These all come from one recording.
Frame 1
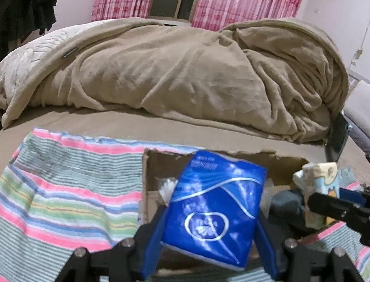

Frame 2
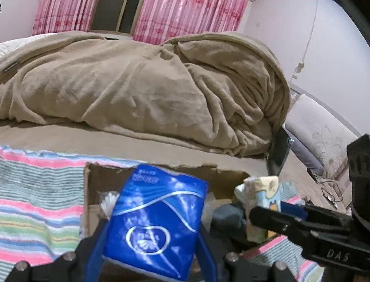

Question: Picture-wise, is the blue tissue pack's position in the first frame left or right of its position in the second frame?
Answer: right

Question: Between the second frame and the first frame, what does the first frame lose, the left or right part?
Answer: right

